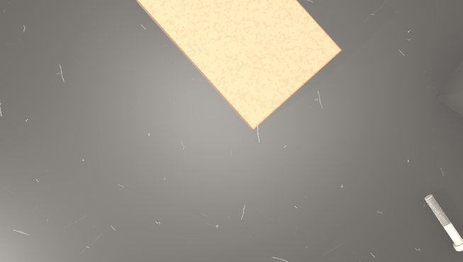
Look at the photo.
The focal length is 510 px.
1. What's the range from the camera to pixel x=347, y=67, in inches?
It's about 14.1 inches away.
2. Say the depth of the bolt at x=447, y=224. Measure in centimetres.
Estimated at 35.4 centimetres.
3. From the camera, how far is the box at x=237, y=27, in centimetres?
Looks like 32.7 centimetres.
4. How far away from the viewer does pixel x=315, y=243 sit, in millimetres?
About 359 millimetres from the camera.
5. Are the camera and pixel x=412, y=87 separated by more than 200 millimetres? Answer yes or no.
Yes
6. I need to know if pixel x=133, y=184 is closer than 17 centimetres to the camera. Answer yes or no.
No
